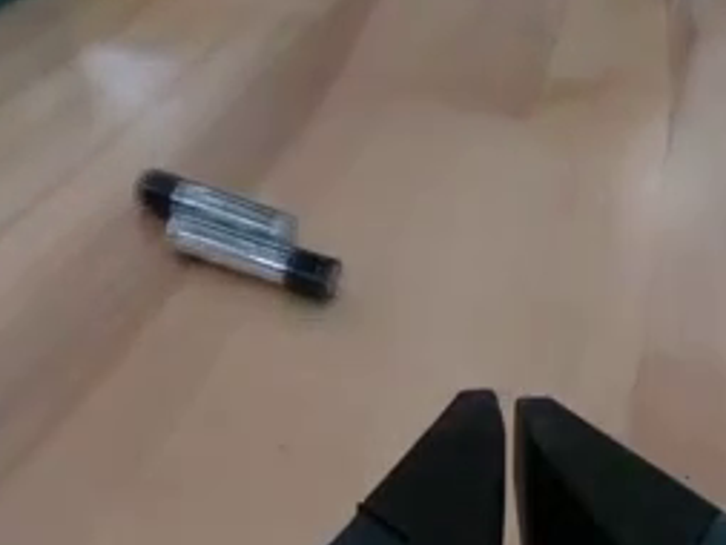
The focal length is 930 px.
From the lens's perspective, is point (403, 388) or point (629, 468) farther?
point (403, 388)

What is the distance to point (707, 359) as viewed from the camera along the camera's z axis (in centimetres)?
21.8

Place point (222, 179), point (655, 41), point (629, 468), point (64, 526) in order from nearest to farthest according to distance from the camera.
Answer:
point (629, 468) < point (64, 526) < point (222, 179) < point (655, 41)

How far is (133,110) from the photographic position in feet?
0.97

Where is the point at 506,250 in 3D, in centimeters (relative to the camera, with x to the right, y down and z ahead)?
(3.9, -0.6, 24.9)

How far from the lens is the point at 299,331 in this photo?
21.7 centimetres

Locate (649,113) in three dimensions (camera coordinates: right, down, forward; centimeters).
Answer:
(10.2, -5.6, 32.4)

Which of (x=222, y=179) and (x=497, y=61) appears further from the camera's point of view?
(x=497, y=61)

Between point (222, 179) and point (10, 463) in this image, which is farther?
point (222, 179)

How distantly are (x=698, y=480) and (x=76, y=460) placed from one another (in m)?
0.12

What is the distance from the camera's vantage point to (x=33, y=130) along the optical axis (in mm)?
281

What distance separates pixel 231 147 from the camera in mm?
282

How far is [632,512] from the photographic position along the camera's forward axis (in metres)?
0.07

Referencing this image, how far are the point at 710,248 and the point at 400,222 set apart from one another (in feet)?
0.29

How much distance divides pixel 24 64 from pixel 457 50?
0.507ft

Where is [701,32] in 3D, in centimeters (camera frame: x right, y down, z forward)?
(14.6, -10.3, 39.1)

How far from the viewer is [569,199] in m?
0.27

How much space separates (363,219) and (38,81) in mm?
126

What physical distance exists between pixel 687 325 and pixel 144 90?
0.19m

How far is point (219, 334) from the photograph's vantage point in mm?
214

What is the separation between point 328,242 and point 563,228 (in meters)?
0.07

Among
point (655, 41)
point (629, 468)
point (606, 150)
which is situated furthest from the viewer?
point (655, 41)

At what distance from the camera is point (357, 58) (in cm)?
34.0
